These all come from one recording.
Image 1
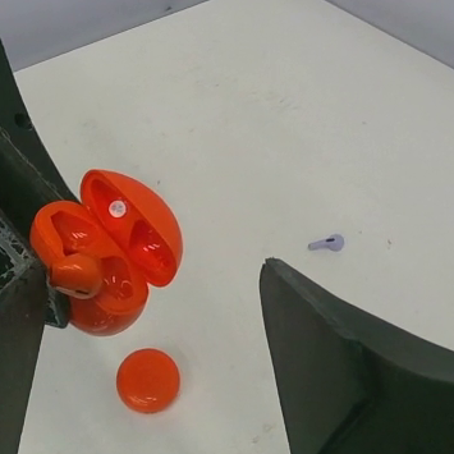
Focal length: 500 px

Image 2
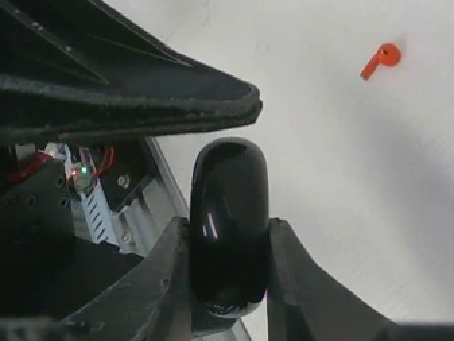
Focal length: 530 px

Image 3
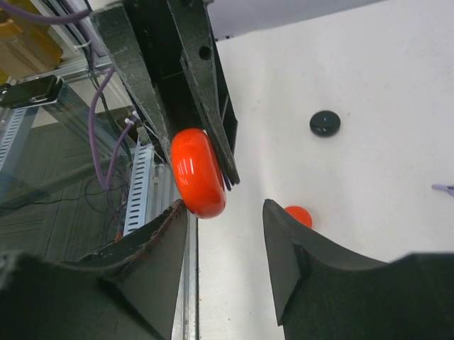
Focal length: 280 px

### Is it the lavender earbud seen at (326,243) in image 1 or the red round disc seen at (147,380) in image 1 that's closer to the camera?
The red round disc

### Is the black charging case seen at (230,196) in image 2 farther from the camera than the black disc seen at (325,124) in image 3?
No

